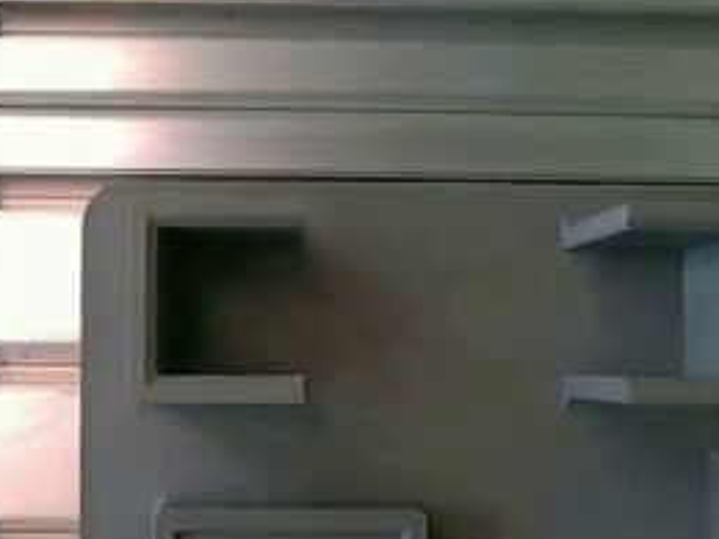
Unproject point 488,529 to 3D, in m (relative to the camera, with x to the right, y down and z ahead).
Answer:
(0.028, 0.058, 0.246)

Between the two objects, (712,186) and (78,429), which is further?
(712,186)

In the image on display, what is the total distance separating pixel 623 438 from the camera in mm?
251

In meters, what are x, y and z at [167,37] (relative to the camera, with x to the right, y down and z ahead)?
(-0.044, -0.054, 0.253)

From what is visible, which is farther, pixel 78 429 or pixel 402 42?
pixel 402 42

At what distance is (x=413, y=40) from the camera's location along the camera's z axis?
259 millimetres

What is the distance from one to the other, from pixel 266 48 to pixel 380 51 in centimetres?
2.6

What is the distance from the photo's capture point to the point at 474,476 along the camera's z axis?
0.246 meters

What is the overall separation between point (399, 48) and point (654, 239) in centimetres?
7.3

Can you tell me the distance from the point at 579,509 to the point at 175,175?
4.65 inches

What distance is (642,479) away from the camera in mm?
251

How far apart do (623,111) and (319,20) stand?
0.241ft

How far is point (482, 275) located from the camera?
249 millimetres

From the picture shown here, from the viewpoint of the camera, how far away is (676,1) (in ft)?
0.869

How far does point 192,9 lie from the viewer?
0.254 meters

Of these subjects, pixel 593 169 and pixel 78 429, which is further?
pixel 593 169

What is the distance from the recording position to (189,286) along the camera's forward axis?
0.241 m

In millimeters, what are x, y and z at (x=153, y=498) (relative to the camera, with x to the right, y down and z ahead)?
(-45, 51, 237)

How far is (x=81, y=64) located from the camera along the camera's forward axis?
0.818 ft

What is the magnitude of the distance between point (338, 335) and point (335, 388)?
0.038 feet

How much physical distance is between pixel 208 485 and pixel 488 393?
6.5cm
